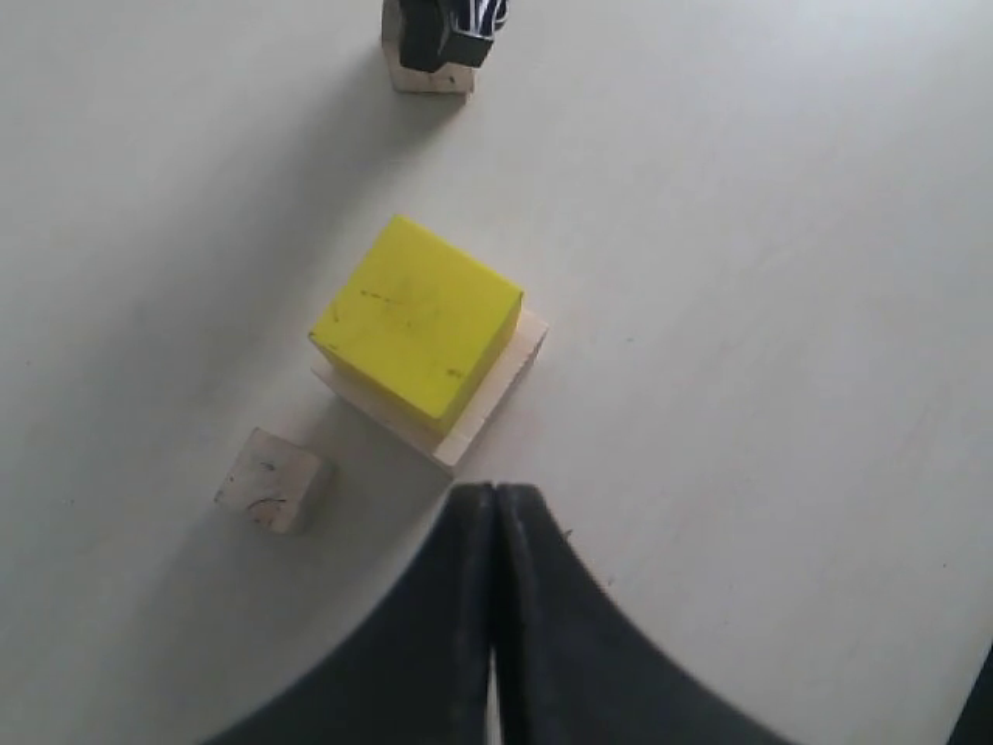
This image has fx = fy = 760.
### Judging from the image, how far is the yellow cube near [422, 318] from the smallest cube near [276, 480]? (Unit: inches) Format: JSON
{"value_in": 5.4}

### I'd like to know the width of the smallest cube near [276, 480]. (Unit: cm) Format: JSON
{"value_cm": 4.5}

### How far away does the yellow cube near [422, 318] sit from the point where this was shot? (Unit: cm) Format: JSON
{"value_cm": 28.5}

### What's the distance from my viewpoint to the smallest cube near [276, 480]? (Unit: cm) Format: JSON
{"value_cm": 36.9}

